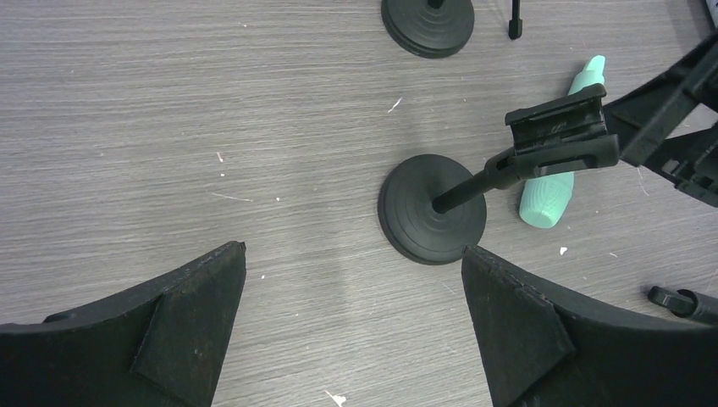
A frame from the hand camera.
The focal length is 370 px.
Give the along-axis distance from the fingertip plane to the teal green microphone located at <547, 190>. Measured along the approach axis, the fingertips are short of the teal green microphone located at <547, 190> by 6.3 inches.
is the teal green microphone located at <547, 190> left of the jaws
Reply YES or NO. NO
